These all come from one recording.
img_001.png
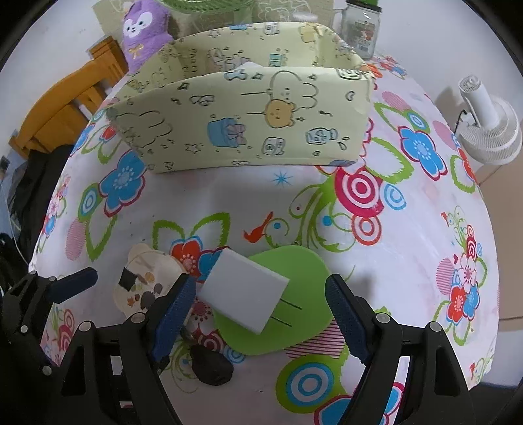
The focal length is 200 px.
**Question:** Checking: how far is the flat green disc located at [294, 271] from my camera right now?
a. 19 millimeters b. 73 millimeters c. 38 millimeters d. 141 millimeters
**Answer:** d. 141 millimeters

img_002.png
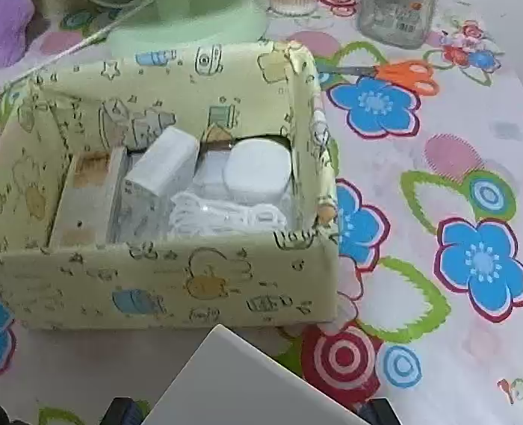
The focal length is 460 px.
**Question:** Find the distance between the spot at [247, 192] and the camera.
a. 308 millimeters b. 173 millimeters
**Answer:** a. 308 millimeters

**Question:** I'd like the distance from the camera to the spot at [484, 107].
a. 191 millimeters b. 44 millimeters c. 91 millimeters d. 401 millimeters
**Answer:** d. 401 millimeters

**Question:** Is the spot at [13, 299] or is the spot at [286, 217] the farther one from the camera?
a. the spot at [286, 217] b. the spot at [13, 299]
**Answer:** a. the spot at [286, 217]

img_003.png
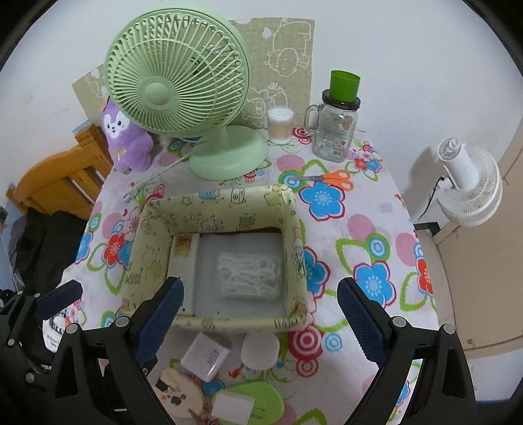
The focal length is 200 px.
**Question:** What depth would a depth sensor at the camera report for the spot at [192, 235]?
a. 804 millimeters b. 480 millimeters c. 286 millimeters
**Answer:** c. 286 millimeters

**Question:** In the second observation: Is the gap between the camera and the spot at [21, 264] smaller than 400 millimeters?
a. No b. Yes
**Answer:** b. Yes

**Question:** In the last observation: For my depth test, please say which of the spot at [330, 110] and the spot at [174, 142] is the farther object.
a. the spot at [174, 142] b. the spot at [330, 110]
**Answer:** a. the spot at [174, 142]

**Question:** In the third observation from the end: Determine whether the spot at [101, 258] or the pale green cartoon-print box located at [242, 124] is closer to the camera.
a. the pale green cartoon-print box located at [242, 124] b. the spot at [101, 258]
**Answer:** a. the pale green cartoon-print box located at [242, 124]

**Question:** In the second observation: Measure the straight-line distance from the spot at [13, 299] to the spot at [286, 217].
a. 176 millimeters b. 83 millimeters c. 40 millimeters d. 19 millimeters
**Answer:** a. 176 millimeters

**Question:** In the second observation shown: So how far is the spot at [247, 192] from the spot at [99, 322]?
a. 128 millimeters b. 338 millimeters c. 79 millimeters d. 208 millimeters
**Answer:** a. 128 millimeters

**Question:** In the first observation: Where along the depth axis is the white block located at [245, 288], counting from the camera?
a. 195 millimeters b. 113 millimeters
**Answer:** b. 113 millimeters

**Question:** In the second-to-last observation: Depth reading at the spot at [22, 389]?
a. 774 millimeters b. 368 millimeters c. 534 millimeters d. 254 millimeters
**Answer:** d. 254 millimeters

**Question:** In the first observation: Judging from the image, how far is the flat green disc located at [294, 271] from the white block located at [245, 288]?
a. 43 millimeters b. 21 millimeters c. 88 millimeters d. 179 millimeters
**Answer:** a. 43 millimeters

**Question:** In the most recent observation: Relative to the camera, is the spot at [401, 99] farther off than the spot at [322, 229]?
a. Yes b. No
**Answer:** a. Yes

